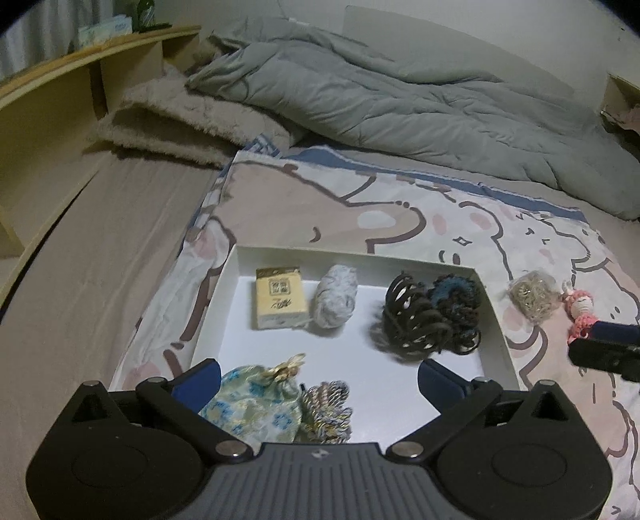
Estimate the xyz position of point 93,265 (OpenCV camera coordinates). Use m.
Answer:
(-0.347, -0.042, 0.362)

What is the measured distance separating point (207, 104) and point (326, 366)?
56.5 cm

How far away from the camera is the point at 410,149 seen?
0.66 meters

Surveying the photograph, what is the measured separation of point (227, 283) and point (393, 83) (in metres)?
0.80

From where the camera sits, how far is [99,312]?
31.7 centimetres

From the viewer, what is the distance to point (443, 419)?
7.1cm

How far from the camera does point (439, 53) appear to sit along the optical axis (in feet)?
2.67

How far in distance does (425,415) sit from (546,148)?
0.93m

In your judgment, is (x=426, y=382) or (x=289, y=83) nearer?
(x=426, y=382)

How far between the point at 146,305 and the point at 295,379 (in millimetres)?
212

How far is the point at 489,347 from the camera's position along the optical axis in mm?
310

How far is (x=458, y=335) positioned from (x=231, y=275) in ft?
0.89

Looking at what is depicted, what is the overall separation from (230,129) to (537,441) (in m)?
0.65

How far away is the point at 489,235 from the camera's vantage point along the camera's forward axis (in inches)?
18.99

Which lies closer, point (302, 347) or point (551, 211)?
point (302, 347)

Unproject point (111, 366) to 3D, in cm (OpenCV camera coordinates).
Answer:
(-23.9, 8.5, 27.5)

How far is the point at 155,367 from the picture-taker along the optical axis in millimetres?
257

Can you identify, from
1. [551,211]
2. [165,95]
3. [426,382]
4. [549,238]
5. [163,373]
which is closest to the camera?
[426,382]

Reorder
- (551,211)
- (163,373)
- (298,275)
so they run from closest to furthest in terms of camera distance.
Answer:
(163,373)
(298,275)
(551,211)

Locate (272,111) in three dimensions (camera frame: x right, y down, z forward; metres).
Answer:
(-0.109, -0.416, 0.594)

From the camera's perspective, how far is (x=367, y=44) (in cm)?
83.4

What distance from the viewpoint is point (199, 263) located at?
14.04 inches
